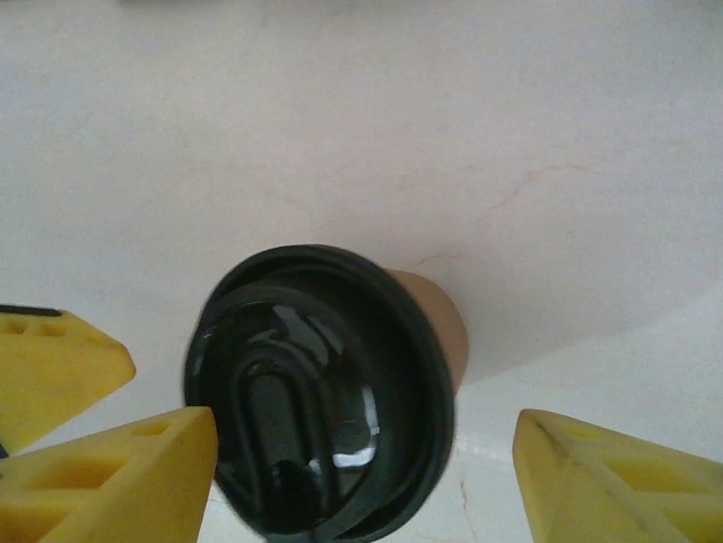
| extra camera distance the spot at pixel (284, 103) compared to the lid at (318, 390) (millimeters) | 124 |
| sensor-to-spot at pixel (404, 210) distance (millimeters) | 210 |
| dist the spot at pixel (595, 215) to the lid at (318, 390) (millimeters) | 133 |
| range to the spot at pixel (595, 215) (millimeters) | 175 |
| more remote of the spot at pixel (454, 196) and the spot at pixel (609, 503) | spot at pixel (454, 196) |
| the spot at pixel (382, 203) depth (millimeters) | 214 |
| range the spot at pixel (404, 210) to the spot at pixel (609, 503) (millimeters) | 161 |
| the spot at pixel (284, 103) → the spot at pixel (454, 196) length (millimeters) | 106 |
